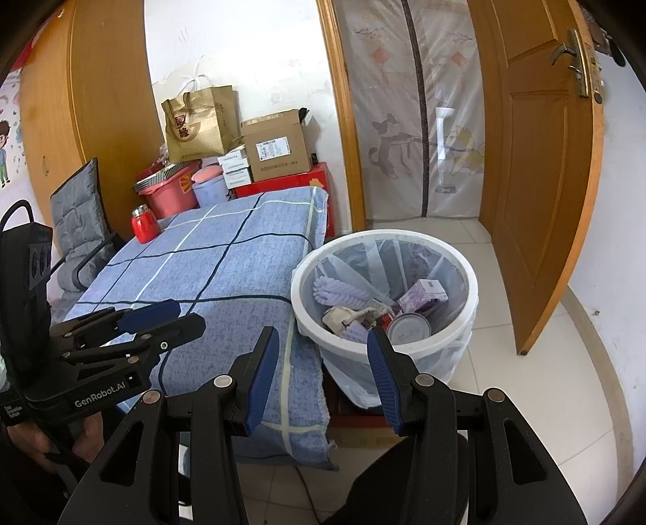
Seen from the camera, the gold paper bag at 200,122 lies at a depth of 30.7 in.
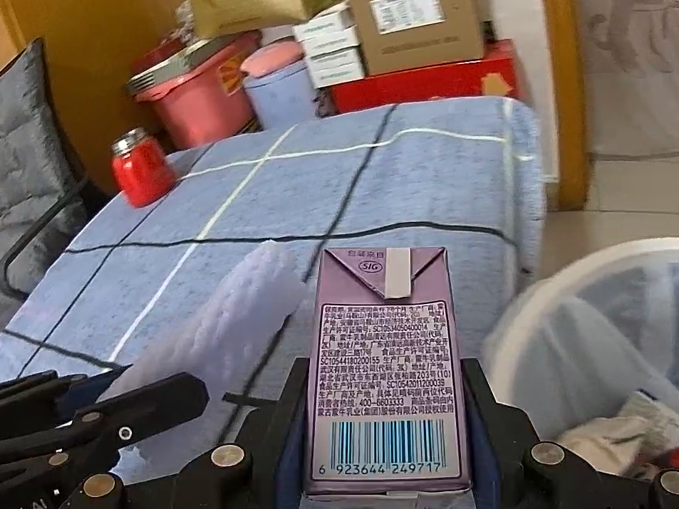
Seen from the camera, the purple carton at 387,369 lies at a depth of 4.0 in.
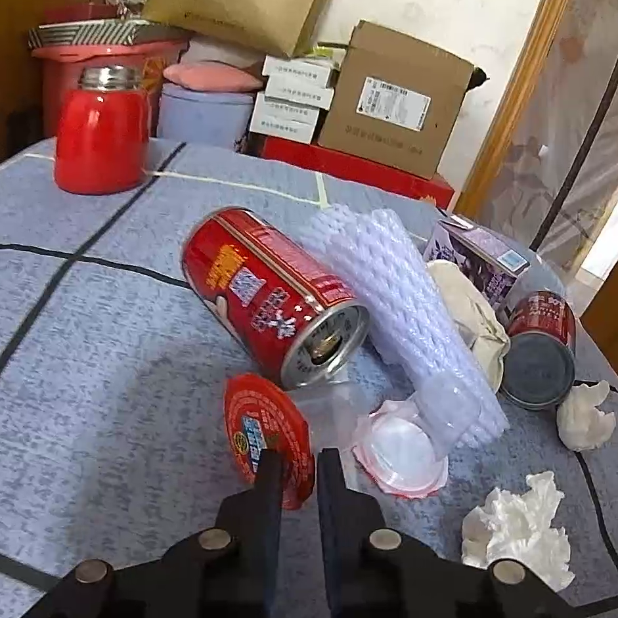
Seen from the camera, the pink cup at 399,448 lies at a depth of 6.7 in.
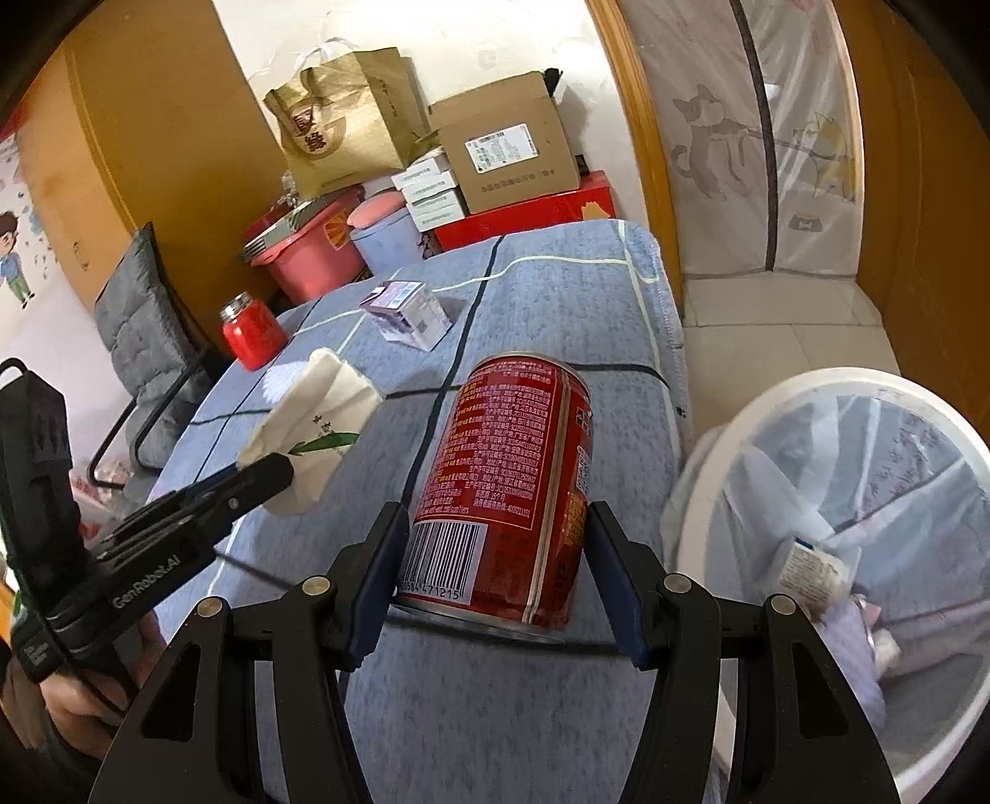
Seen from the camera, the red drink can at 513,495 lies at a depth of 3.8 in.
